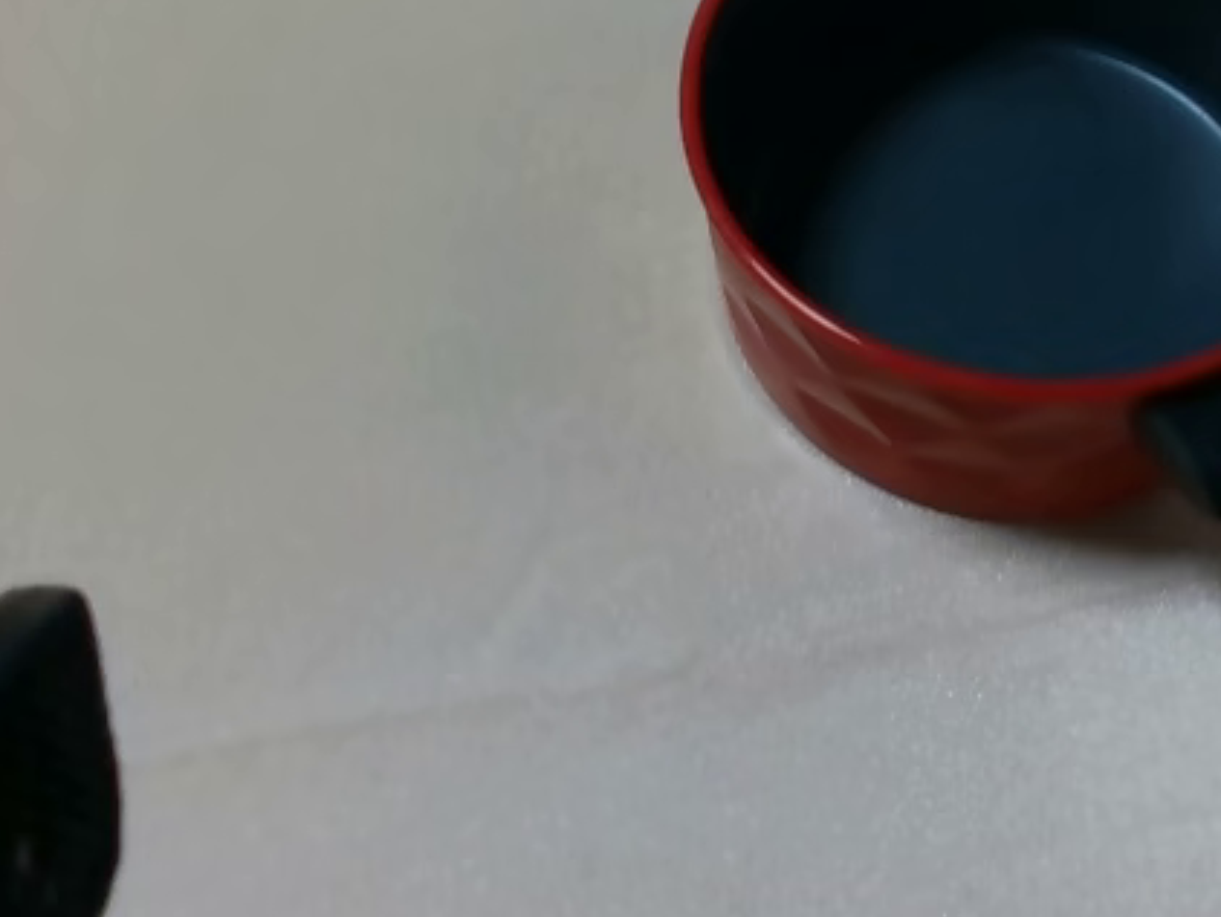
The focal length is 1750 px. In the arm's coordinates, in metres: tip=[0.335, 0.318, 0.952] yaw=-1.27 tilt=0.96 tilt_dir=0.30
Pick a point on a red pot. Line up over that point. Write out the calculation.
Red pot: pixel (1045, 154)
Where the gripper would land: below the picture
Offset right in the picture ≈ 0.077 m
Offset up in the picture ≈ 0.208 m
Picture right, in the arm's axes = (cos(yaw), sin(yaw)) = (cos(-1.27), sin(-1.27)) = (0.296, -0.955)
Picture up, in the arm's axes = (-sin(yaw), cos(yaw)) = (0.955, 0.296)
Move = offset right × picture right + offset up × picture up = 0.077 × (0.296, -0.955) + 0.208 × (0.955, 0.296) = (0.221, -0.012) m
New position = tip + move = (0.335, 0.318) + (0.221, -0.012) = (0.556, 0.306) m
Length of the move = √(0.221² + (-0.012)²) = 0.221 m
Lined up to begin with (within 0.02 m)? 0.221 ≥ 0.02, so no
